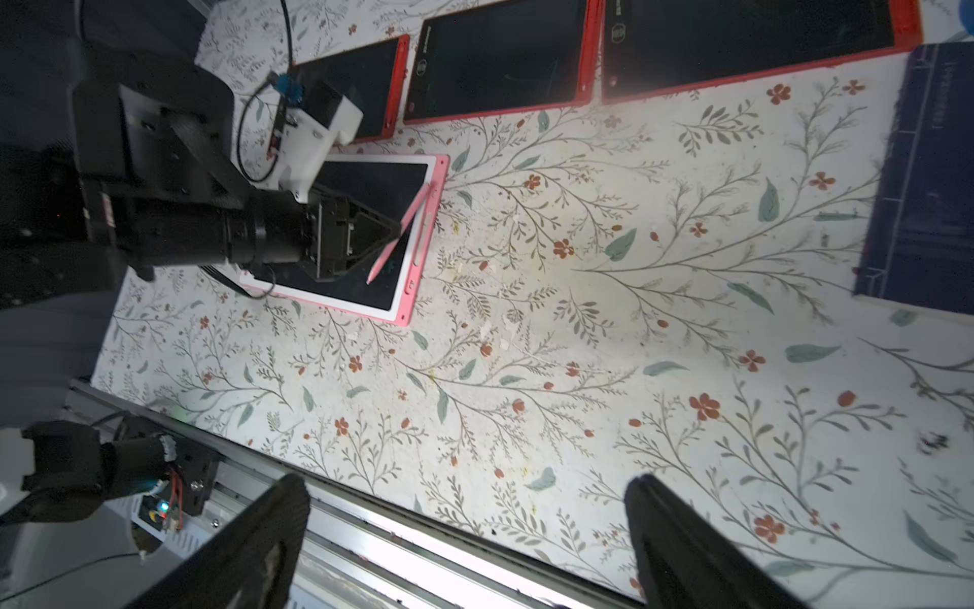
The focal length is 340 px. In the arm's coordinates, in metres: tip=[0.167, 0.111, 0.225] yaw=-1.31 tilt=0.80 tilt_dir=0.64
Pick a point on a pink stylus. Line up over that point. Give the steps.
Pink stylus: pixel (424, 189)
Going straight down, the gripper lands at: (565, 430)
Gap right in the image ≈ -0.137 m
Gap up in the image ≈ 0.234 m
Image right, in the arm's axes = (cos(yaw), sin(yaw)) = (cos(-1.31), sin(-1.31)) = (0.258, -0.966)
Image up, in the arm's axes = (-sin(yaw), cos(yaw)) = (0.966, 0.258)
Move = gap right × image right + gap up × image up = -0.137 × (0.258, -0.966) + 0.234 × (0.966, 0.258) = (0.191, 0.193) m
Goal = tip + move = (0.167, 0.111) + (0.191, 0.193) = (0.358, 0.304) m
Distance to move = √(0.191² + 0.193²) = 0.272 m
Lined up before moving (within 0.02 m)? 0.272 ≥ 0.02, so no
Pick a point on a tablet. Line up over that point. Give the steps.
Tablet: pixel (505, 56)
Going straight down, the gripper lands at: (565, 430)
Gap right in the image ≈ -0.039 m
Gap up in the image ≈ 0.367 m
Image right, in the arm's axes = (cos(yaw), sin(yaw)) = (cos(-1.31), sin(-1.31)) = (0.258, -0.966)
Image up, in the arm's axes = (-sin(yaw), cos(yaw)) = (0.966, 0.258)
Move = gap right × image right + gap up × image up = -0.039 × (0.258, -0.966) + 0.367 × (0.966, 0.258) = (0.344, 0.132) m
Goal = tip + move = (0.167, 0.111) + (0.344, 0.132) = (0.511, 0.243) m
Distance to move = √(0.344² + 0.132²) = 0.368 m
Lined up before moving (within 0.02 m)? 0.368 ≥ 0.02, so no
